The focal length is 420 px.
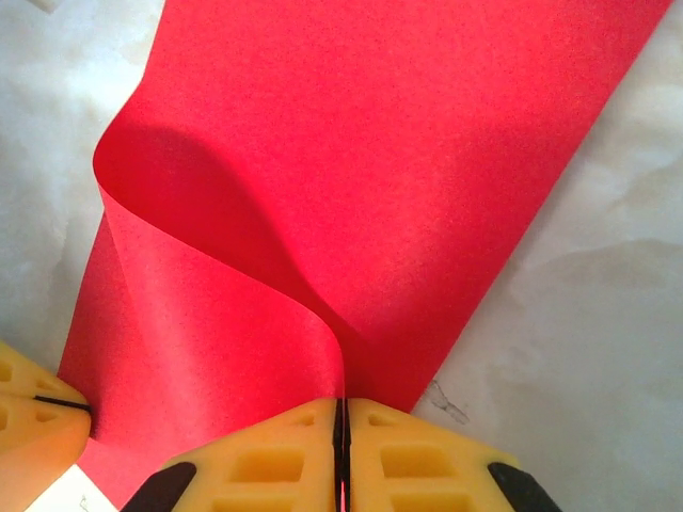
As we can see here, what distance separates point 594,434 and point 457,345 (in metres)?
0.029

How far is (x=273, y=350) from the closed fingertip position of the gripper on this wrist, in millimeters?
22

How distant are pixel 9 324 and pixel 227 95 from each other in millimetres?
114

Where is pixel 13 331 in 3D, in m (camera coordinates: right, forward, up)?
(-0.110, 0.138, -0.024)

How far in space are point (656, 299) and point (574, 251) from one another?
0.049 feet

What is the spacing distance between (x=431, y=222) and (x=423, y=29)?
0.035 metres

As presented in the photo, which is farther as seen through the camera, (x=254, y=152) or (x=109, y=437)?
(x=109, y=437)

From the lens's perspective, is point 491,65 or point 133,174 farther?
point 133,174

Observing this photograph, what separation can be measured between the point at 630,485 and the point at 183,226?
107 mm

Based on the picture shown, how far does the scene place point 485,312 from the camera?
8.0cm

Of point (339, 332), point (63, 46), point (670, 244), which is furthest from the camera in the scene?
point (63, 46)

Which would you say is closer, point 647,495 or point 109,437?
point 647,495

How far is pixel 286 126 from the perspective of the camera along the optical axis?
89 millimetres

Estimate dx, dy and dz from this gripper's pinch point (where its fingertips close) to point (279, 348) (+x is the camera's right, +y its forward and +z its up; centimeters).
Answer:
(-1.5, 0.4, 1.5)

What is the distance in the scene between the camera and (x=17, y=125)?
123 mm

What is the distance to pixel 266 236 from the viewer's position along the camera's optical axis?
0.310ft

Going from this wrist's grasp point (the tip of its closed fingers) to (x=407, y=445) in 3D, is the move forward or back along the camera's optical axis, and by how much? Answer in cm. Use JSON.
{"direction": "back", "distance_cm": 2.4}

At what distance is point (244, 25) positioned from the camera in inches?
3.53

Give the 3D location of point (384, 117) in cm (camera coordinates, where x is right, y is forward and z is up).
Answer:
(0.8, 8.1, 2.8)

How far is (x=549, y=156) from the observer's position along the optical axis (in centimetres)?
7.2

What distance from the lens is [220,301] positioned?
0.101 metres

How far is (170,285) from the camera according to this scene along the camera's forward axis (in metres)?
0.105

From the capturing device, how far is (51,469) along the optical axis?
11.6 cm

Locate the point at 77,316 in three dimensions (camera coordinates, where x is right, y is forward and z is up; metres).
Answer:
(-0.079, 0.125, -0.017)

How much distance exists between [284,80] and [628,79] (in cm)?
6.2

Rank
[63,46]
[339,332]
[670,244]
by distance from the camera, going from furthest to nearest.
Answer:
[63,46]
[339,332]
[670,244]

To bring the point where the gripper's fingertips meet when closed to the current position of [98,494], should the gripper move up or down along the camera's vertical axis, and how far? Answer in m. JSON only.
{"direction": "down", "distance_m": 0.040}
